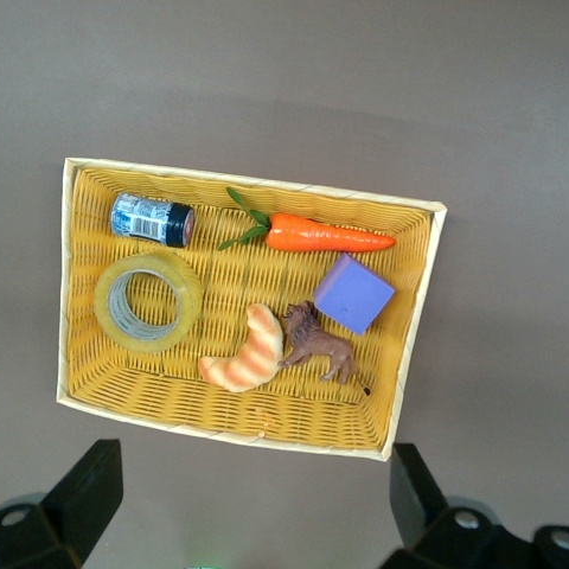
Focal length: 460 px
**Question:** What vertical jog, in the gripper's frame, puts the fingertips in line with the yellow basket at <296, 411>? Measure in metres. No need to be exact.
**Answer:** The gripper should go 0.14 m down.

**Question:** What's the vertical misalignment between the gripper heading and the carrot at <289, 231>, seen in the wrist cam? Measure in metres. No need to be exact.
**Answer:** Roughly 0.08 m up.

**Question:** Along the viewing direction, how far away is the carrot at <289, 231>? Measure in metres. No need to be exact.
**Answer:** It's roughly 0.49 m from the lens.

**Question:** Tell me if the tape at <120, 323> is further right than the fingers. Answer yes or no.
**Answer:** No.

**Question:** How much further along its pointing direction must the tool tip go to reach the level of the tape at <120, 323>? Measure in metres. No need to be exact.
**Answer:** 0.36 m from the fingertips.

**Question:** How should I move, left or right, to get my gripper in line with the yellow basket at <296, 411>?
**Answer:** Pretty sure it's right.

